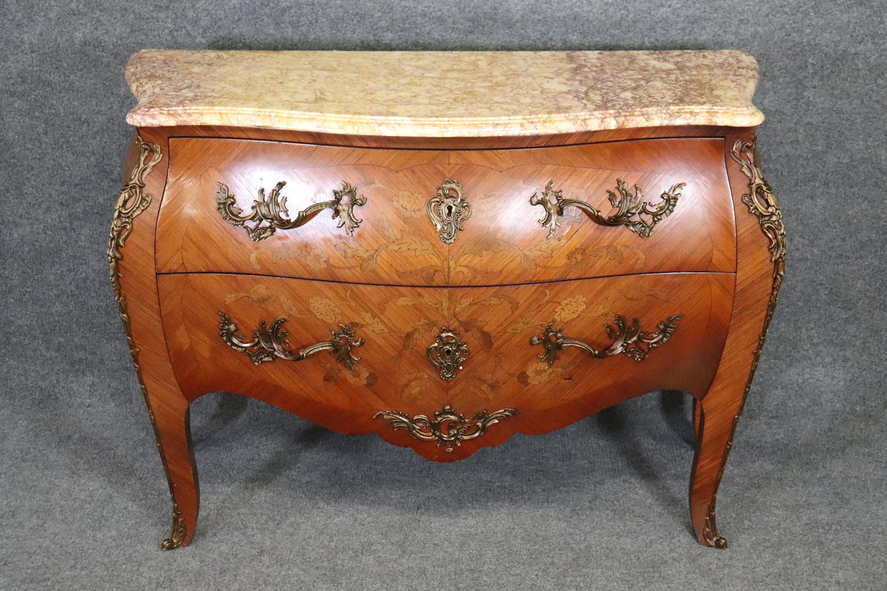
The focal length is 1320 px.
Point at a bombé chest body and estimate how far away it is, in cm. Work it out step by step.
Location: (444, 243)
Opposite edges: (115, 243), (779, 243)
Span in pixels = 779 - 115 = 664 px
True span ≈ 119.9 cm
Depth = focal length × true span / span in pixels = 1320 × 119.9 / 664 = 238.4 cm
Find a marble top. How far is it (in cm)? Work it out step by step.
Location: (441, 89)
Opposite edges: (131, 85), (751, 89)
Span in pixels = √((751 - 131)² + (89 - 85)²) = 620 px
True span ≈ 112.2 cm
Depth = focal length × true span / span in pixels = 1320 × 112.2 / 620 = 238.9 cm
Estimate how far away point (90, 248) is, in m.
3.132
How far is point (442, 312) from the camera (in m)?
2.405
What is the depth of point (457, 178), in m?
2.313
